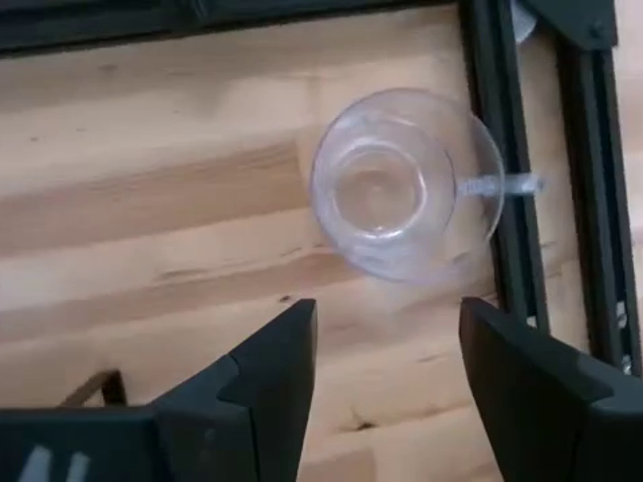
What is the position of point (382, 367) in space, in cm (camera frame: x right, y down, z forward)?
(3.6, 7.3, 25.0)

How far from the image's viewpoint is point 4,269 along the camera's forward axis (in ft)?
0.760

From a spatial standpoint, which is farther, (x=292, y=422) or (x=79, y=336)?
(x=79, y=336)

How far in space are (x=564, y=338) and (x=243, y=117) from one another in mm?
230

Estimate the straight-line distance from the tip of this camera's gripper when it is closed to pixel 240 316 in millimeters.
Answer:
149

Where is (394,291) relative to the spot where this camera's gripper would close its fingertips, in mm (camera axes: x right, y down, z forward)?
(24, 10, 139)

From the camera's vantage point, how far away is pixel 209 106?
23.2 cm

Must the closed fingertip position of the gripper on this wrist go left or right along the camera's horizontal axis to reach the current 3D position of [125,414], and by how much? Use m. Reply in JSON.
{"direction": "left", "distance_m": 0.034}

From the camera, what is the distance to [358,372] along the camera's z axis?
0.249 meters

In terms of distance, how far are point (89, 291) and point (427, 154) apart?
0.197 metres

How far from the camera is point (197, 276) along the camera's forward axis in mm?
239

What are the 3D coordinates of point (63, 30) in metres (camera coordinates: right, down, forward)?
(-0.119, -0.097, 0.207)

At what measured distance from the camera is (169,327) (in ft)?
0.787

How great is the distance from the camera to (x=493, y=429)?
8.4 cm

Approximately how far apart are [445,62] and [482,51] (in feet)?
0.075

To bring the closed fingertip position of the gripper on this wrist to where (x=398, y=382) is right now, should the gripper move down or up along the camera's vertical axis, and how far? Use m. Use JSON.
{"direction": "down", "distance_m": 0.064}

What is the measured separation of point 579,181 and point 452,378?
0.138 metres

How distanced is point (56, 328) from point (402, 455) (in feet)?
0.673

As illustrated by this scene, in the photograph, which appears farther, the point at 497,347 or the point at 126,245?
the point at 126,245

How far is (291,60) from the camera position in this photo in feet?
0.764

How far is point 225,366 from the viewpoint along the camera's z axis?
0.229 ft

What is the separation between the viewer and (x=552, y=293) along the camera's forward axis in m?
0.252

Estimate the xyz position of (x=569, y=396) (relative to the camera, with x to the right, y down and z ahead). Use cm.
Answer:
(3.6, 2.2, 5.9)

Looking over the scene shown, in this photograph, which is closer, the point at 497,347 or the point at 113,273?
the point at 497,347

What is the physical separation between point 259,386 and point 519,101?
0.715ft
